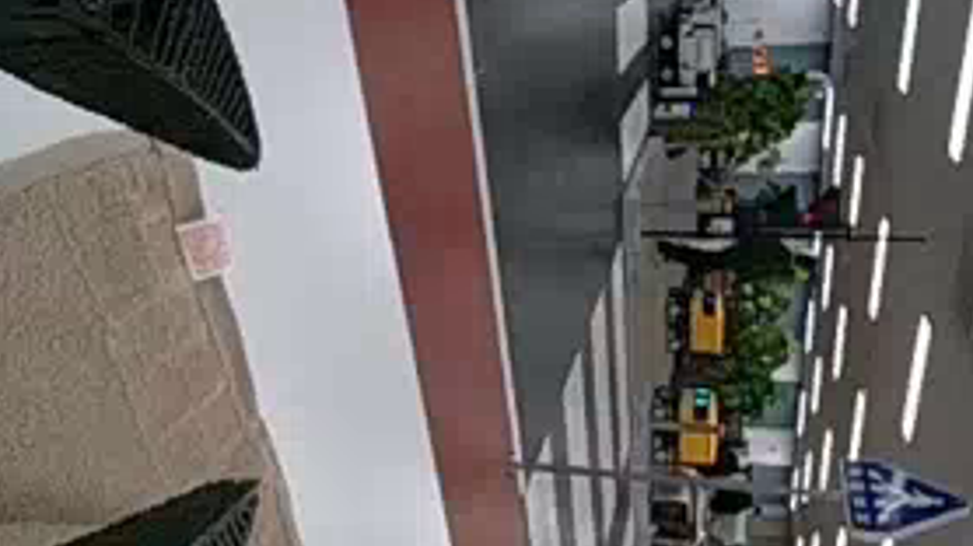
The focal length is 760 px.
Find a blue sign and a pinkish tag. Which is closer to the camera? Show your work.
Blue sign: at (901, 505), depth ≈ 317.4 cm
Pinkish tag: at (204, 232), depth ≈ 33.5 cm
Comparison: 33.5 < 317.4
Closer: pinkish tag
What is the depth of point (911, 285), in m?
7.354
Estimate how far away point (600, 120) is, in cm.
572.2
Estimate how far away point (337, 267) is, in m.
0.475
